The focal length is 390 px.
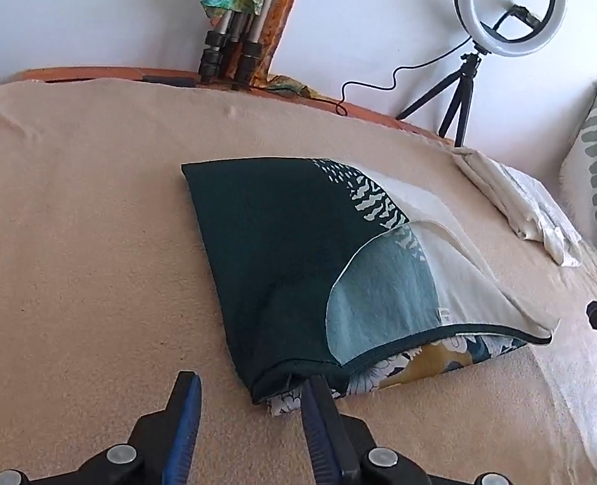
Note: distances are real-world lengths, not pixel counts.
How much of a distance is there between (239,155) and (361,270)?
0.598 feet

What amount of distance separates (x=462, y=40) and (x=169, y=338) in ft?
2.36

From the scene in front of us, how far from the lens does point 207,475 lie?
140mm

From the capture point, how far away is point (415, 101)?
0.68 meters

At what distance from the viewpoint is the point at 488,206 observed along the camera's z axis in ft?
1.69

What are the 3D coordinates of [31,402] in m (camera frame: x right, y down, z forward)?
(-0.117, 0.070, 0.129)

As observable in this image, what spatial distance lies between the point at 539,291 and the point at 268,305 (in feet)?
1.18

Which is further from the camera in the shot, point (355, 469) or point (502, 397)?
point (502, 397)

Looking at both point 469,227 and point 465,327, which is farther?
point 469,227

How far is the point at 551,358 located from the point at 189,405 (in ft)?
1.14

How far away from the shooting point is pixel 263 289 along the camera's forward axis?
8.21 inches

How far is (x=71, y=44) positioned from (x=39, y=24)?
0.193ft

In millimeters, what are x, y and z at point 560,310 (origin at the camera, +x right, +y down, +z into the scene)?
(325, 72, 387)

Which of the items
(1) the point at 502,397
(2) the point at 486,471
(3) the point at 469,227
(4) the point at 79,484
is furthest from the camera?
(3) the point at 469,227

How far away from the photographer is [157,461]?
0.07m

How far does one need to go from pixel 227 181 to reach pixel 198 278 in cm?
8.5

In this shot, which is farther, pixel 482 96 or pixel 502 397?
pixel 482 96

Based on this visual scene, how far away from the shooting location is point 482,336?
0.22 meters

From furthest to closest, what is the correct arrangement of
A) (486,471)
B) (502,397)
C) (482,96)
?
(482,96) > (502,397) > (486,471)

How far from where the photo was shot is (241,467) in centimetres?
14.9

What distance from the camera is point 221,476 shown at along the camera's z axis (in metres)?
0.14

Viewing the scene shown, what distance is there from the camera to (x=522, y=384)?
9.92 inches

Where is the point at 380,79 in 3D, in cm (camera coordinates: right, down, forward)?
(15.2, -28.9, 62.9)
